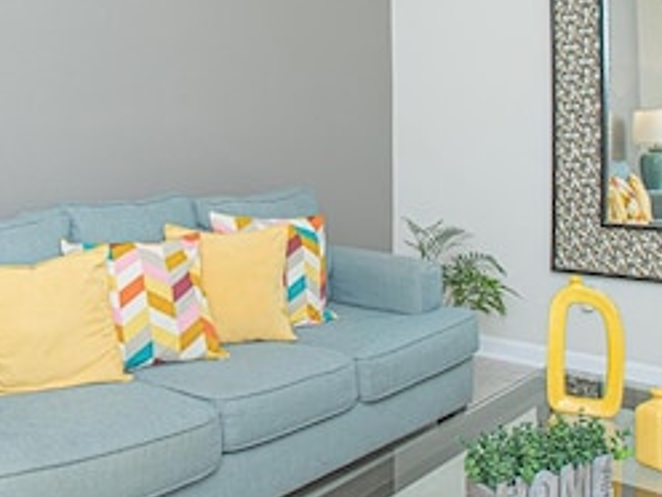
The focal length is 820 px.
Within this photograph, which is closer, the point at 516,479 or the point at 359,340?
the point at 516,479

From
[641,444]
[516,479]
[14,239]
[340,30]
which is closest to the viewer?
[516,479]

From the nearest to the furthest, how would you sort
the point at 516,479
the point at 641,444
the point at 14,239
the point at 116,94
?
1. the point at 516,479
2. the point at 641,444
3. the point at 14,239
4. the point at 116,94

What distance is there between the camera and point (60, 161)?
112 inches

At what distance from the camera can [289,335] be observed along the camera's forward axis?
2.76m

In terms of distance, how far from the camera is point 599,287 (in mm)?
3935

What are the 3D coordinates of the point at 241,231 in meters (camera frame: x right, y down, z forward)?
(-0.32, -0.07, 2.86)

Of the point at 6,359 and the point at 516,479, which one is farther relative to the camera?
the point at 6,359

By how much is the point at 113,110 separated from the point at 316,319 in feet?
3.57

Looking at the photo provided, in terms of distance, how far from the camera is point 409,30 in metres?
4.34

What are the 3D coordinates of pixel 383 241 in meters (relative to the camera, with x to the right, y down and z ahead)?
(0.26, -0.05, 4.48)

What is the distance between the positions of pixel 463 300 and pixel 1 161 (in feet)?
7.75

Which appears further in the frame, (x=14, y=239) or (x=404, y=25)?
(x=404, y=25)

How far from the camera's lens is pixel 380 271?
3.18m

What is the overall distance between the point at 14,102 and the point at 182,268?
0.84m

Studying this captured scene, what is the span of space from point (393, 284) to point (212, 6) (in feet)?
4.53

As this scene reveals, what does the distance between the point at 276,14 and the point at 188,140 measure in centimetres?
79

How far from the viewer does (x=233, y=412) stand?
86.1 inches

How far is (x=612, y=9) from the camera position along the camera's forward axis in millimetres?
3729

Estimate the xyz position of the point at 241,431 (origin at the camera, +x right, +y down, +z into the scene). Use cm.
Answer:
(-24, 47, 220)

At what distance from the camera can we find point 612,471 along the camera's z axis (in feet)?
6.09

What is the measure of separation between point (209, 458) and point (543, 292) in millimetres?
2427

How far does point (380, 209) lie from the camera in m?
4.44
